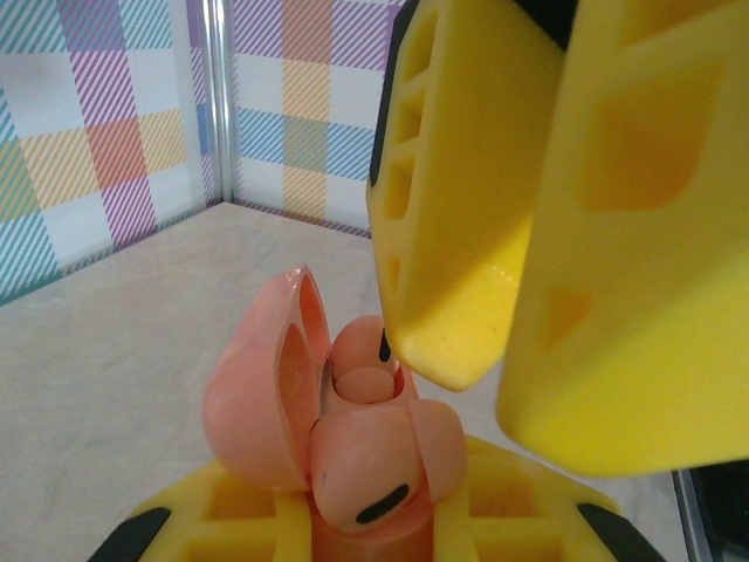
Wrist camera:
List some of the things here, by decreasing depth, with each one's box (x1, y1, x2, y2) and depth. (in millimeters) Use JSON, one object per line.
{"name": "pink earbud", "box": [330, 315, 398, 379], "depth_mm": 96}
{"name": "pink earbud", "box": [310, 406, 426, 533], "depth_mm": 56}

